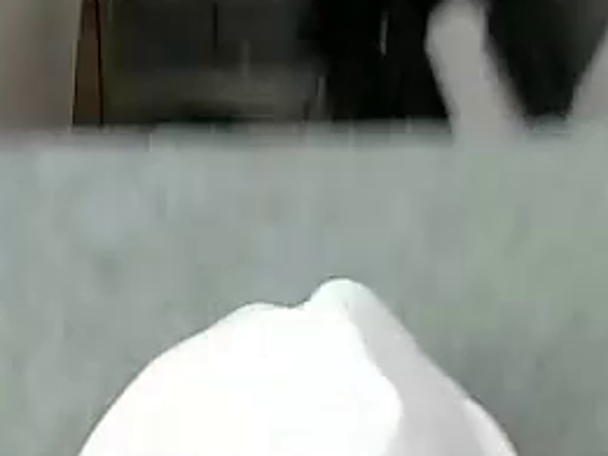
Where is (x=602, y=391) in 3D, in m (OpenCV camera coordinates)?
(0.118, 0.065, 0.420)

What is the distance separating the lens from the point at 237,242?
0.45 meters

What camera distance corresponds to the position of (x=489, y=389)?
0.42 metres

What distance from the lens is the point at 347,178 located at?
0.47 m

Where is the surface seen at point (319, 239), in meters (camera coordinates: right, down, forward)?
(0.006, 0.005, 0.452)

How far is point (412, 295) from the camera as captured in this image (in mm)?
439

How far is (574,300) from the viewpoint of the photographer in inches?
17.45

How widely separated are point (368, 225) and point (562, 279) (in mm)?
84

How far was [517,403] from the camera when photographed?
1.361 feet

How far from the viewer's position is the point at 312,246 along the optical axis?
45.0 centimetres

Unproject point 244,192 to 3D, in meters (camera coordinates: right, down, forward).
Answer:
(-0.026, -0.015, 0.463)

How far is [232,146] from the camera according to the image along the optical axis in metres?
0.48

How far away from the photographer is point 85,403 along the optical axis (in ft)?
1.33

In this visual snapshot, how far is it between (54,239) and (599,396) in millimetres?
231
